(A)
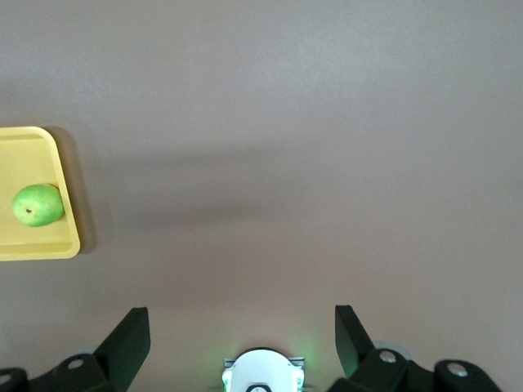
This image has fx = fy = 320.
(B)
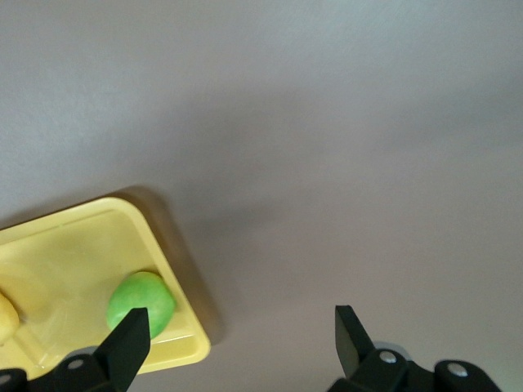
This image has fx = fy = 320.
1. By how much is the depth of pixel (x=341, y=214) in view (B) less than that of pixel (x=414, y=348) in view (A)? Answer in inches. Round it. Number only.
13
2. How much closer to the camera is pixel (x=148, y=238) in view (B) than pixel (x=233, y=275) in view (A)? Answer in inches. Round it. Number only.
12
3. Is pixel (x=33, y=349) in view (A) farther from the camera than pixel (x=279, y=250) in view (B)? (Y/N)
Y
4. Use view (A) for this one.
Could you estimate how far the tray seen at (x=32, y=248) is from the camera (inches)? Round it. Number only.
26
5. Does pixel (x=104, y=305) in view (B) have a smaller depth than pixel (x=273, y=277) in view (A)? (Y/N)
Y
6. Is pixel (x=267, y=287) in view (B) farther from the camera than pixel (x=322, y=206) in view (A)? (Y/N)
N
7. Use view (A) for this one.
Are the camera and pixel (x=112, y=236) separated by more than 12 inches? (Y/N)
Y
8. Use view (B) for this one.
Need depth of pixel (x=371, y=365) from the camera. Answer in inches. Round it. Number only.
4
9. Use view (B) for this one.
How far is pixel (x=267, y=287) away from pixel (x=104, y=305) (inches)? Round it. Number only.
9
